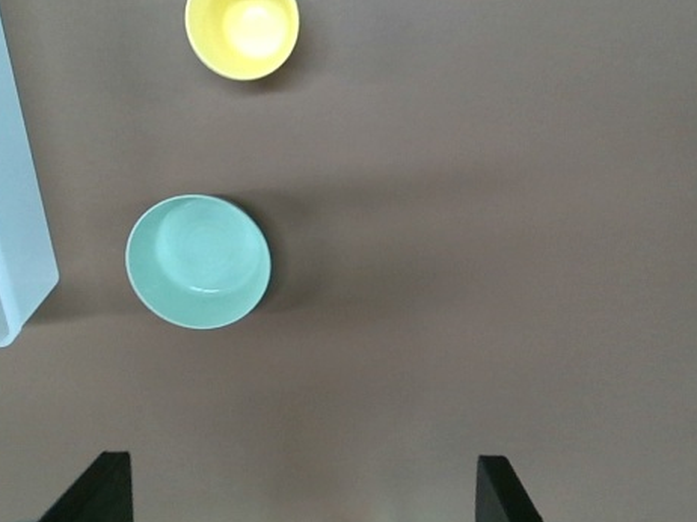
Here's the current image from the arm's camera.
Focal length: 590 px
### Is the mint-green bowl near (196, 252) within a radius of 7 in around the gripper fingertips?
No.

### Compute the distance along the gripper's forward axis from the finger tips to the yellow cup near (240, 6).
0.314 m.

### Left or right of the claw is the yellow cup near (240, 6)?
Left.

